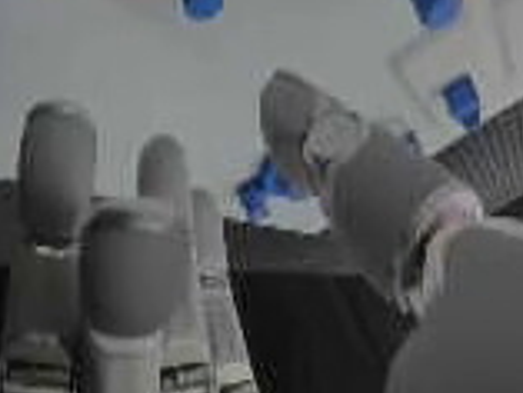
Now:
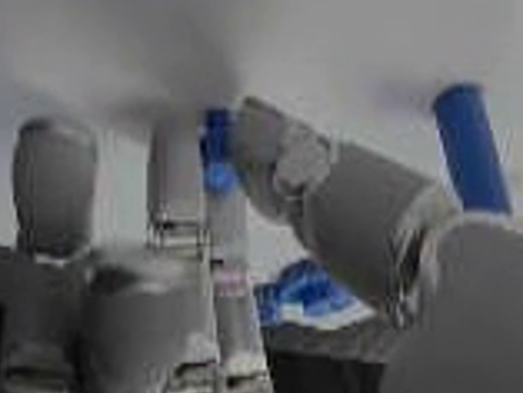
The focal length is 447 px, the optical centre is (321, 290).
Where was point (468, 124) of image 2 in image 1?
out of view
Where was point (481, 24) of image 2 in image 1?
out of view
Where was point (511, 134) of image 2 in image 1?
out of view
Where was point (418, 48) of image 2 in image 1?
out of view
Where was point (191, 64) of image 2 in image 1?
out of view
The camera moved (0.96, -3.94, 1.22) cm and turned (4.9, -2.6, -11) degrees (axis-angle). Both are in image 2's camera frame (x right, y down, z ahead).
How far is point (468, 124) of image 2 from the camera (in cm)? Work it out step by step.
In image 1: out of view, so can't triangulate
Depth by eye ≈ 12.6 cm
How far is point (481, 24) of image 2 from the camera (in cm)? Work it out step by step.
In image 1: out of view, so can't triangulate
Depth by eye ≈ 11.7 cm
